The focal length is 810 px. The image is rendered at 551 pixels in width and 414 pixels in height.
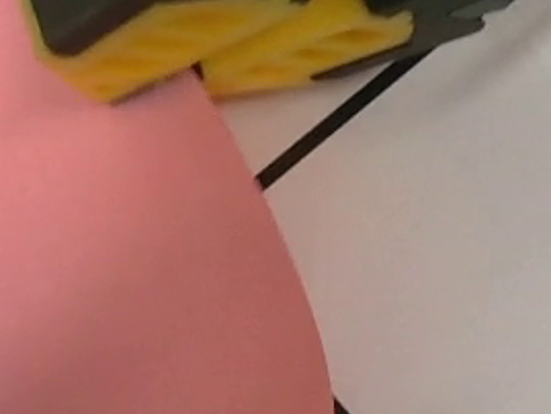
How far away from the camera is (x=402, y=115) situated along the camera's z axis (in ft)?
0.57

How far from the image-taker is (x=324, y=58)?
144 millimetres

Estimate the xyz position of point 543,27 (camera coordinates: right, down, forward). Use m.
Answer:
(0.059, -0.039, 0.175)

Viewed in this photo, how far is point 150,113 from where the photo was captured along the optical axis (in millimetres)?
168

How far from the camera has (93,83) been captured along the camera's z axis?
14.1 centimetres

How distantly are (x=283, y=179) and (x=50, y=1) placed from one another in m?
0.07

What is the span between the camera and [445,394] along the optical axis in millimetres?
152

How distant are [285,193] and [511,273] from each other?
4.9 centimetres

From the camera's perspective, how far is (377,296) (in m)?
0.16

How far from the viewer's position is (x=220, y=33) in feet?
0.40

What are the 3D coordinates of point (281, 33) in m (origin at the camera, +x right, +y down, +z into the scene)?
(0.001, -0.028, 0.130)

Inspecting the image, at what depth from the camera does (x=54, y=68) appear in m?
0.13

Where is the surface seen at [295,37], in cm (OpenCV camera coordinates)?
(0.3, -2.7, 13.0)

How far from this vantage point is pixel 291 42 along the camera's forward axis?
0.434 ft
